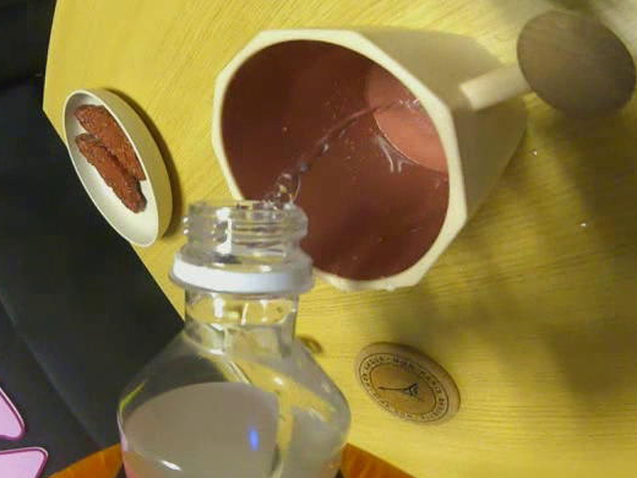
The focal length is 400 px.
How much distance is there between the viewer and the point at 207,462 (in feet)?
0.24

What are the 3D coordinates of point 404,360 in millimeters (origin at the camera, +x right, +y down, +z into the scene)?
(68, 101, 283)

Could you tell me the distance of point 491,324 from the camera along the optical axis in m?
0.22

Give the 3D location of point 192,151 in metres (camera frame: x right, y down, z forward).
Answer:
(-0.103, -0.087, 0.321)

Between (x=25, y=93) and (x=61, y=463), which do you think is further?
(x=25, y=93)

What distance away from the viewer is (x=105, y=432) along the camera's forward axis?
511 millimetres

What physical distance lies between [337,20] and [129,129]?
22.5cm

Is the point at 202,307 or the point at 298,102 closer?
the point at 202,307

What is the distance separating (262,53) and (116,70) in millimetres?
307

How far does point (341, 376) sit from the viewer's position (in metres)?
0.36

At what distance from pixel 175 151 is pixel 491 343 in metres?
0.31

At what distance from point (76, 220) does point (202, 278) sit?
685mm

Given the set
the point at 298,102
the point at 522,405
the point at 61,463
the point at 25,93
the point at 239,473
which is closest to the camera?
the point at 239,473

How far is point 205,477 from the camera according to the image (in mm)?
73

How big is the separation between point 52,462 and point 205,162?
594mm

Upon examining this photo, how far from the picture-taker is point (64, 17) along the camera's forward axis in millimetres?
316

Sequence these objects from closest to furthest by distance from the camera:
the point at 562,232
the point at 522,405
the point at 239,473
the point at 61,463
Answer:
the point at 239,473, the point at 562,232, the point at 522,405, the point at 61,463

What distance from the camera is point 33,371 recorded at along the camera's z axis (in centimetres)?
49.1

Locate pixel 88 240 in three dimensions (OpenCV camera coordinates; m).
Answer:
(-0.404, -0.004, 0.629)

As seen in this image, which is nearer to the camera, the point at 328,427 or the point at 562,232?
the point at 328,427

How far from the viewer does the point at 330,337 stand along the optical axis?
1.112 ft

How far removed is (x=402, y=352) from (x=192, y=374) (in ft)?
0.73

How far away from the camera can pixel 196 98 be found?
27.9 centimetres
